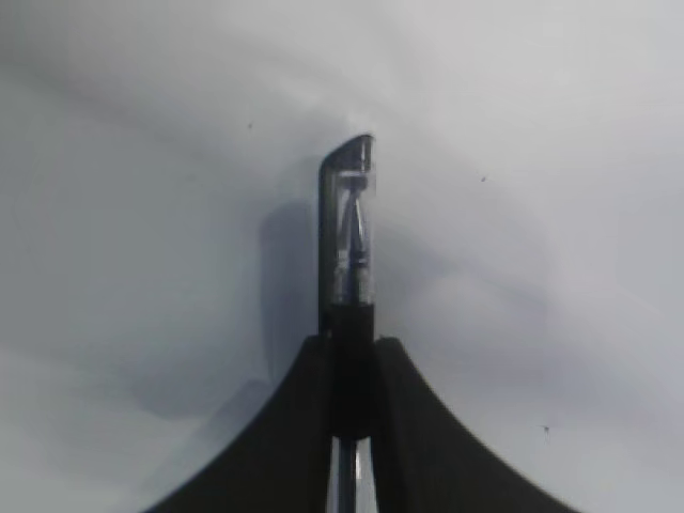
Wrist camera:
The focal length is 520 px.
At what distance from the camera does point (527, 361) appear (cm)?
14.2 cm from the camera.
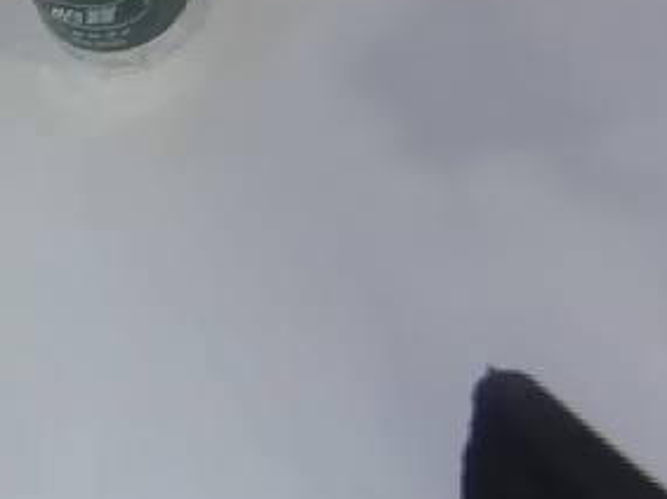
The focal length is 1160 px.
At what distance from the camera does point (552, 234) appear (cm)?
40.5 cm from the camera.
